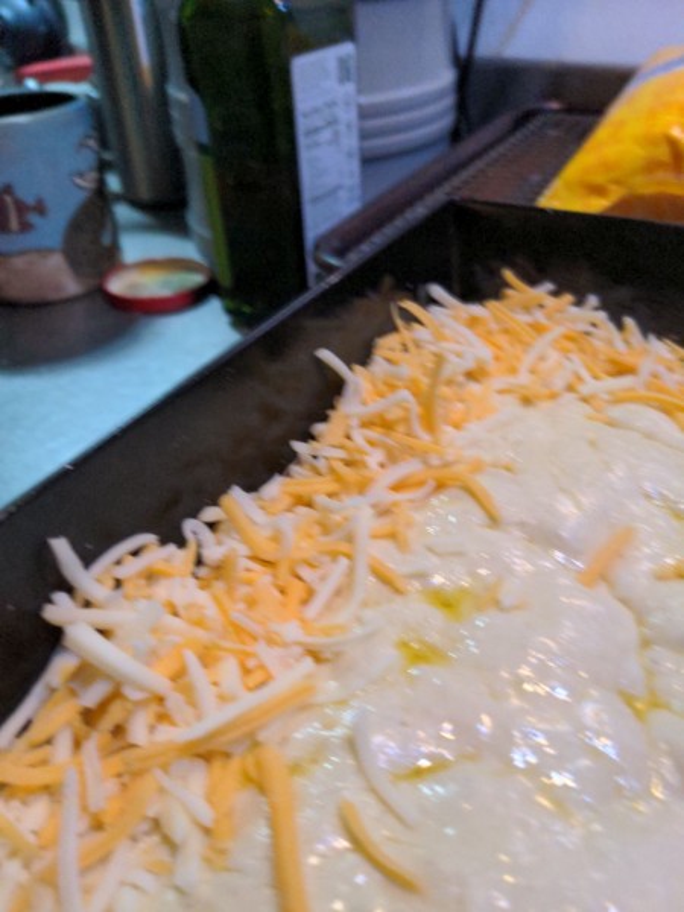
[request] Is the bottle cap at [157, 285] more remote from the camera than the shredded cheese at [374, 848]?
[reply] Yes
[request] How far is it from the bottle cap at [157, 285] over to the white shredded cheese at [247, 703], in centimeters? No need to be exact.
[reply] 31 cm
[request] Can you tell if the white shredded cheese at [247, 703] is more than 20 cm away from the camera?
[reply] Yes
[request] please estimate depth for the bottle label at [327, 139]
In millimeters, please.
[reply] 524 mm
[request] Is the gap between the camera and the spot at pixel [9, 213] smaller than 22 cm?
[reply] No
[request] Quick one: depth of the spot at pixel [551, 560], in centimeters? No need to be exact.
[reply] 39 cm
